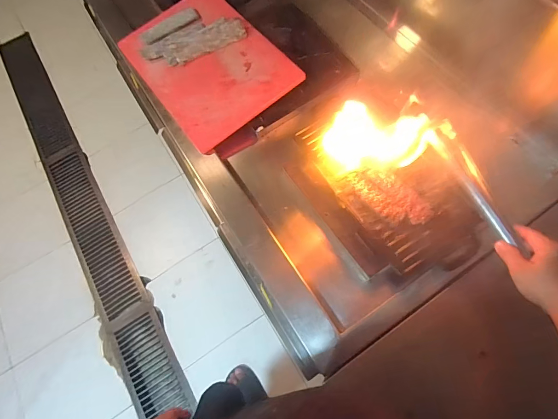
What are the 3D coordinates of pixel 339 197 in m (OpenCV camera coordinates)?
(0.120, -0.022, 0.644)

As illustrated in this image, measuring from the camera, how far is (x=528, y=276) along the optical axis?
0.447 meters

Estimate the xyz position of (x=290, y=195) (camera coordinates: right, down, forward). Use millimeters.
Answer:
(28, -30, 720)

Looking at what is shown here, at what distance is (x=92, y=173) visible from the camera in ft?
5.744

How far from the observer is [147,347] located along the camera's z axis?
4.524ft

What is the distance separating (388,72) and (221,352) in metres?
1.192

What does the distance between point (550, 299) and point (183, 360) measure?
1.252m

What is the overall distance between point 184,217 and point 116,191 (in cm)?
46.8

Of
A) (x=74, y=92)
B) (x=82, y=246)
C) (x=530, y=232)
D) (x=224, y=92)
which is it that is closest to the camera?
(x=530, y=232)

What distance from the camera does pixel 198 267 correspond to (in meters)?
1.482

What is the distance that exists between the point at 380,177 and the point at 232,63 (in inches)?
18.54

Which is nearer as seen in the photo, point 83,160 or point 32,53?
point 83,160

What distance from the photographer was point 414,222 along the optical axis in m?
0.598

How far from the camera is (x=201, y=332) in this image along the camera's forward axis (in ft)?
4.549

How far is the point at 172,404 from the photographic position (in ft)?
4.286

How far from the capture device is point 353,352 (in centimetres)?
57.7

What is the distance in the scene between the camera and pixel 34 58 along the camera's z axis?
7.166 feet

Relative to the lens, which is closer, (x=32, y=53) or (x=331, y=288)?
(x=331, y=288)

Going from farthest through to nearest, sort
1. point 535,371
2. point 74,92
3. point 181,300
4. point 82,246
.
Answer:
point 74,92 → point 82,246 → point 181,300 → point 535,371

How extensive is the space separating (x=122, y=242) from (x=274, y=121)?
1.092m

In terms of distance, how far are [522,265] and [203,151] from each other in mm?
641

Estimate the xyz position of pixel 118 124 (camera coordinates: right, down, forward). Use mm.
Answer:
(-871, -464, 1885)

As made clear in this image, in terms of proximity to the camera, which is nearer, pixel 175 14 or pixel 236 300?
pixel 175 14
